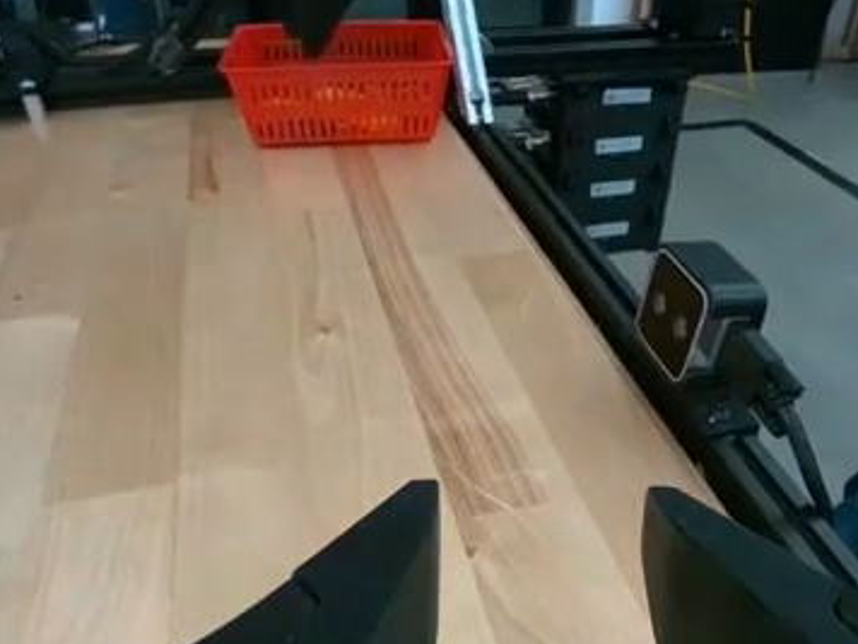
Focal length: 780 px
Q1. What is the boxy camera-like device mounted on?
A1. the black rail beside the table

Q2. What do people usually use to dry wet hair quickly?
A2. a hair dryer

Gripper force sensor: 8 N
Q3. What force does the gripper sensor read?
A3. 8 N

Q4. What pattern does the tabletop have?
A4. wood grain with darker streaks

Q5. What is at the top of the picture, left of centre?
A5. a red plastic basket

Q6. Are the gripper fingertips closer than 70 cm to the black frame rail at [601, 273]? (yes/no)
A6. yes

